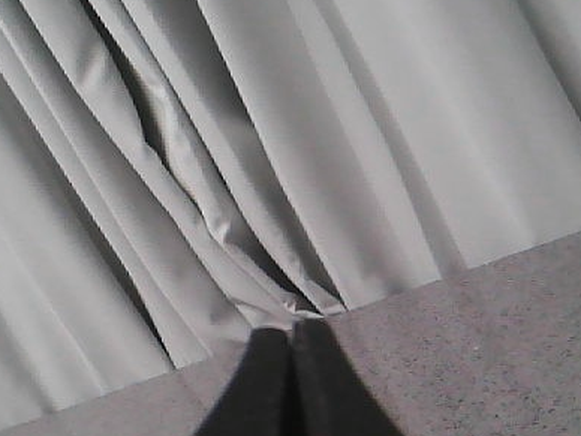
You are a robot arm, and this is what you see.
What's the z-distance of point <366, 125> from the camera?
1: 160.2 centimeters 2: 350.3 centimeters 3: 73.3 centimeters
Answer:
3
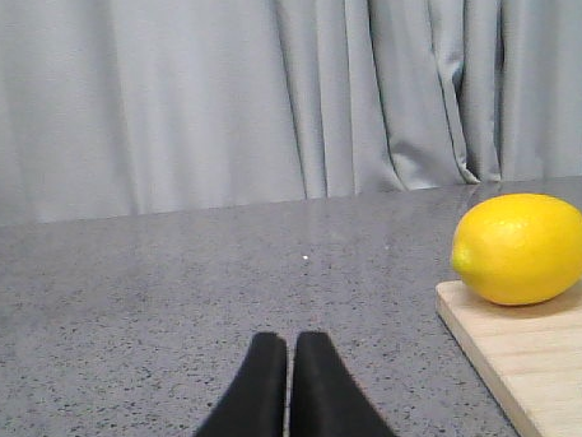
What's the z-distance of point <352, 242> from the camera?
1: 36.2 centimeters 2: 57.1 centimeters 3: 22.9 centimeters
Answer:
2
